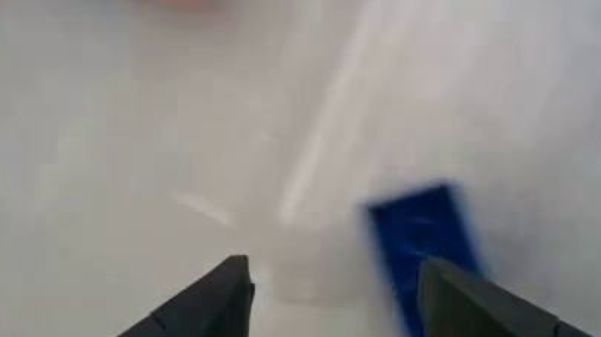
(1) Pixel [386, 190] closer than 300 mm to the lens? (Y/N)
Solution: Y
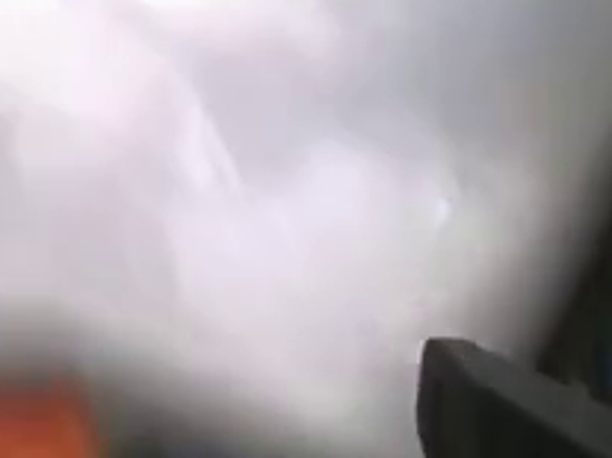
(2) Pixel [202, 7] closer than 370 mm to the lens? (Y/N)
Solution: Y
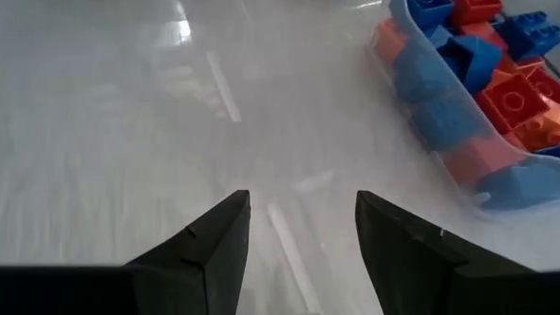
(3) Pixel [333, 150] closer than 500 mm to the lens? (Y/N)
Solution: Y
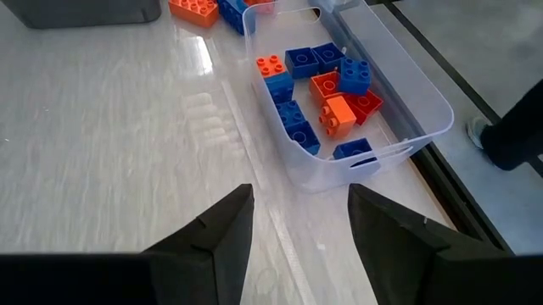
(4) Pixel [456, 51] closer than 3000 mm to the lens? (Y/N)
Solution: Y
